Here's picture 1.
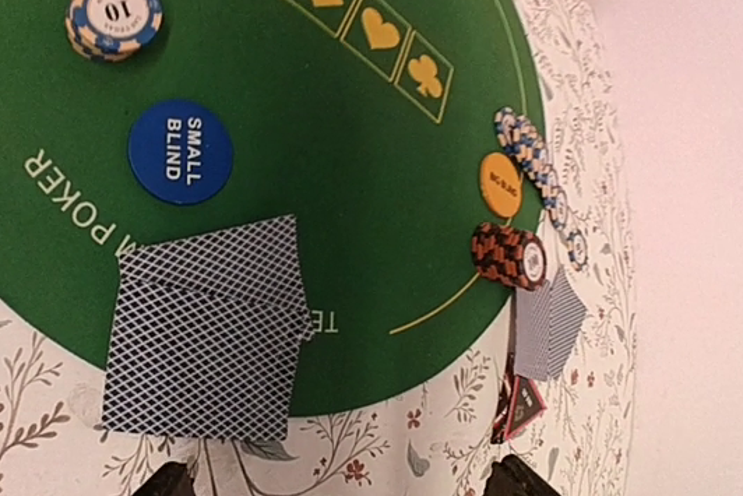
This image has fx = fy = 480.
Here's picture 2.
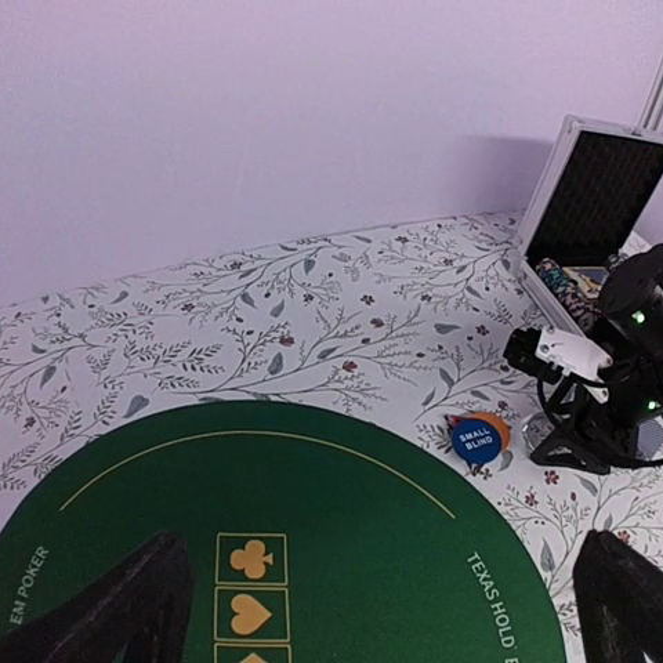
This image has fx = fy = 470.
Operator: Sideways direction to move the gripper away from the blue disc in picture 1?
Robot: Right.
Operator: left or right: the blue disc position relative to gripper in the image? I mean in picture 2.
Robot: Right.
